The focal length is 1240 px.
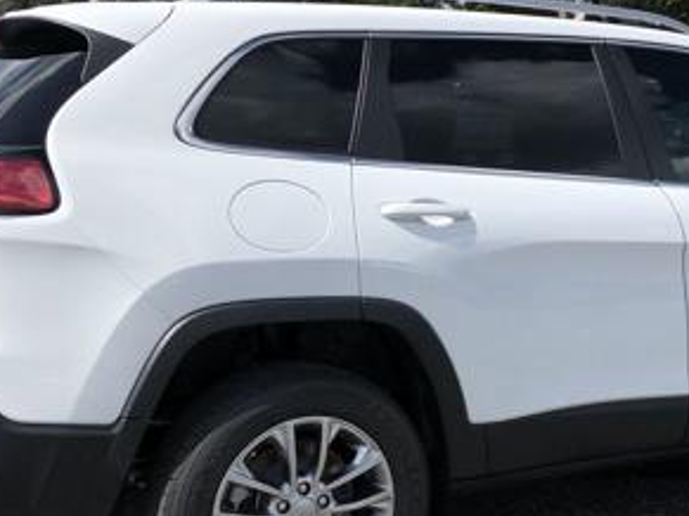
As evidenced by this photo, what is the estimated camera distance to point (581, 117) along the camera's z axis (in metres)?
3.83

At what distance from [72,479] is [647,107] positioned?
2.08 metres

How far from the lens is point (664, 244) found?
376 centimetres

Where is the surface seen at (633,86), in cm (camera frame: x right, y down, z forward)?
(94, -56, 394)

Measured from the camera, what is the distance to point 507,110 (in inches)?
147

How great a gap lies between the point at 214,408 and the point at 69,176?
27.4 inches

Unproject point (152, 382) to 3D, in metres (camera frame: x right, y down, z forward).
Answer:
(-0.48, 0.31, 3.20)

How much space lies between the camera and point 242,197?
3.28 meters

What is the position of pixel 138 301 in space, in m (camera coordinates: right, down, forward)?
(-0.51, 0.11, 3.17)

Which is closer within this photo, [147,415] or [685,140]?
[147,415]

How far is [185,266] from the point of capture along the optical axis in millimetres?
3192

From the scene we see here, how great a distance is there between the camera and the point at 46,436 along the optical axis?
3160 millimetres

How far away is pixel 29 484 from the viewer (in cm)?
319

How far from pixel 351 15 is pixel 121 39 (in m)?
0.66

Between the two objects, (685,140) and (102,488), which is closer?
(102,488)

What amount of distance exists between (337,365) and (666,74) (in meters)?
1.47

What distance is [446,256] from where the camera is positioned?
136 inches

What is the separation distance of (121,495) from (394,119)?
1.28 m

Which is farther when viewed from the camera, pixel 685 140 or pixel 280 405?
pixel 685 140

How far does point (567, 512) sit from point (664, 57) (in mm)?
1655

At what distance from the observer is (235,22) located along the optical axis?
3.45 metres
